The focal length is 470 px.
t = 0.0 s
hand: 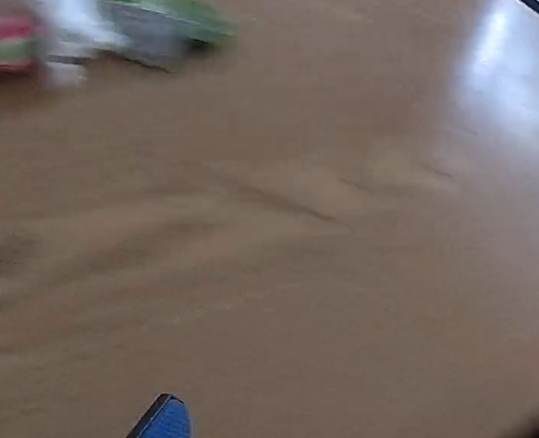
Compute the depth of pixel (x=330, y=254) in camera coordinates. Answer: ~21.2 cm.
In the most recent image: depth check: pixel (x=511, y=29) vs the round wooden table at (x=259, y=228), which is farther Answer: Pixel (x=511, y=29).
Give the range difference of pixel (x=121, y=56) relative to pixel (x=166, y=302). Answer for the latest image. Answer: ~11.3 cm.
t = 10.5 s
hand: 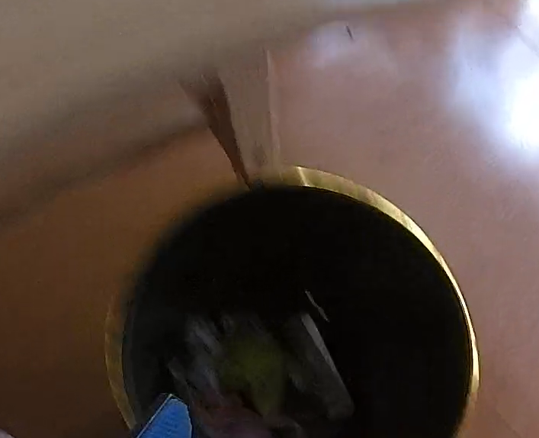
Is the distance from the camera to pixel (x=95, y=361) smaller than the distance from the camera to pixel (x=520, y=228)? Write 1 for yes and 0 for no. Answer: 1
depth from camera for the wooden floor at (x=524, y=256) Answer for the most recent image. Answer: ~69.2 cm.
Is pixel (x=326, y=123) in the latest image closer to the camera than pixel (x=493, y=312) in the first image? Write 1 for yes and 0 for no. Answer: 0
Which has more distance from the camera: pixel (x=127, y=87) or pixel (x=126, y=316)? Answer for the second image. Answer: Pixel (x=126, y=316).
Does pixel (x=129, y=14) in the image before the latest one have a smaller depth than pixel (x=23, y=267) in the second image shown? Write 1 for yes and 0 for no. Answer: 1
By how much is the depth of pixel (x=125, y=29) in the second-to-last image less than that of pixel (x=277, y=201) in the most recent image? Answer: 6.8 cm.
